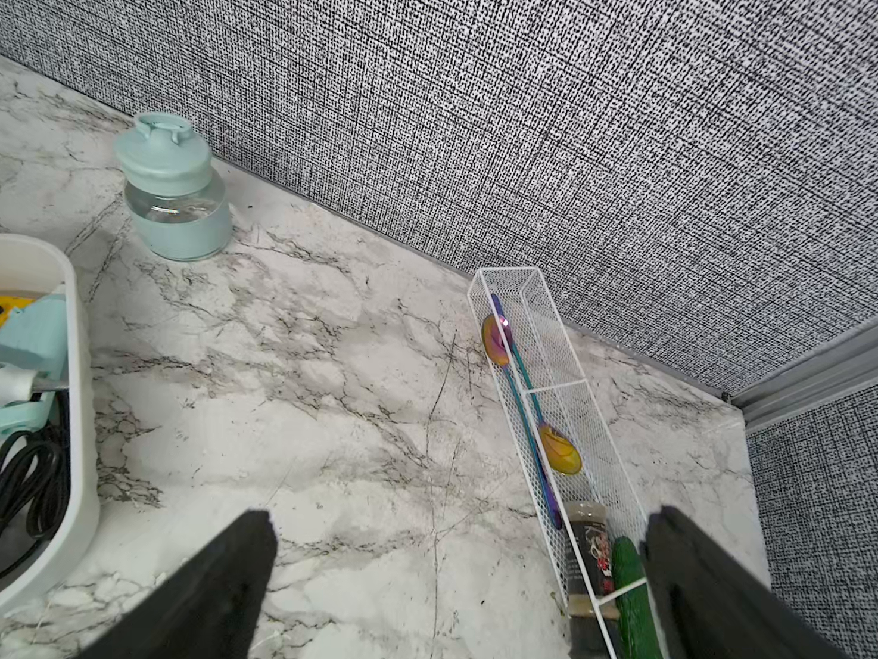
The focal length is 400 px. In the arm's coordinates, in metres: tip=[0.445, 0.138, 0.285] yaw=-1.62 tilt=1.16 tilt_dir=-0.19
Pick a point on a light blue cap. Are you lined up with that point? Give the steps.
Light blue cap: pixel (163, 153)
Where the gripper would land if lowered vertically: (350, 612)
Error right in the picture ≈ -0.214 m
Error up in the picture ≈ 0.280 m
Picture right, in the arm's axes = (cos(yaw), sin(yaw)) = (cos(-1.62), sin(-1.62)) = (-0.049, -0.999)
Picture up, in the arm's axes = (-sin(yaw), cos(yaw)) = (0.999, -0.049)
Move = error right × picture right + error up × picture up = -0.214 × (-0.049, -0.999) + 0.280 × (0.999, -0.049) = (0.290, 0.200) m
Target = tip + move = (0.445, 0.138) + (0.290, 0.200) = (0.735, 0.338) m
Length of the move = √(0.290² + 0.200²) = 0.352 m
Lined up (within 0.02 m)? 0.352 ≥ 0.02, so no
